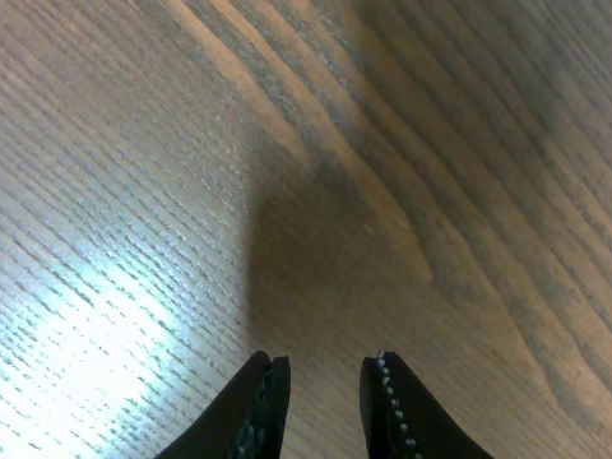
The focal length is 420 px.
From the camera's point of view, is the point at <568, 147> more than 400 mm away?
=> No.
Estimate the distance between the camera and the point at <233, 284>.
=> 143 mm.
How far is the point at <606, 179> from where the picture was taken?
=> 159 mm.
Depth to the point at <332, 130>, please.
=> 143 mm.
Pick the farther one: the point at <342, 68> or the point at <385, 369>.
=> The point at <342, 68>.
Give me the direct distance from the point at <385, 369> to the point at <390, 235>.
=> 72 mm.
